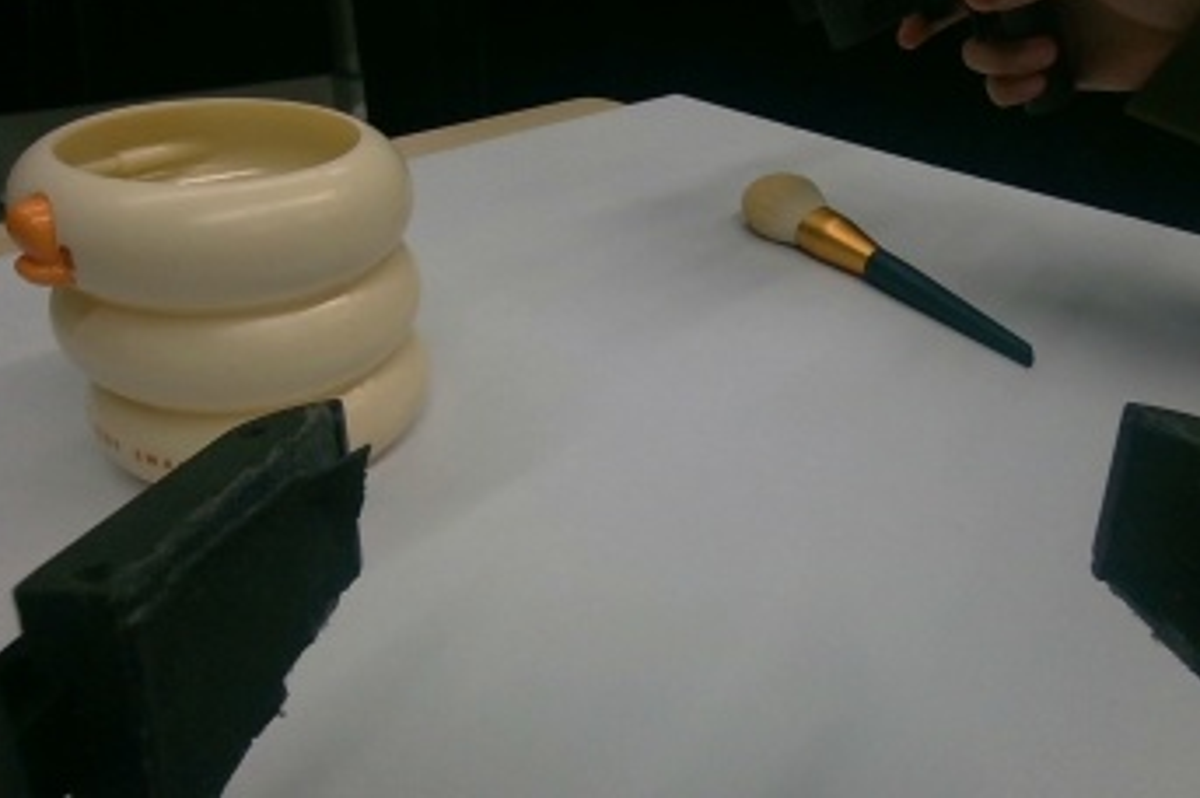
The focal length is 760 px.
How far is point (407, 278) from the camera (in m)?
0.24
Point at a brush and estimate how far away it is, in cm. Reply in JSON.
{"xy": [886, 271], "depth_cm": 39.6}
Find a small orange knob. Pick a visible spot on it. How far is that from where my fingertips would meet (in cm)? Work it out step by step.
Where the fingertips would meet: at (722, 428), depth ≈ 11.4 cm
Small orange knob: at (33, 239), depth ≈ 18.6 cm
Ahead = object depth - fingertip depth = 18.6 - 11.4 = 7.2 cm
Right of the fingertips ≈ -16.4 cm
Down from the fingertips ≈ -4.2 cm
Straight-line distance = √(ahead² + right² + down²) = √(7.2² + (-16.4)² + (-4.2)²) = 18.4 cm
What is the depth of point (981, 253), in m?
0.46
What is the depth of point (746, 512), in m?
0.26
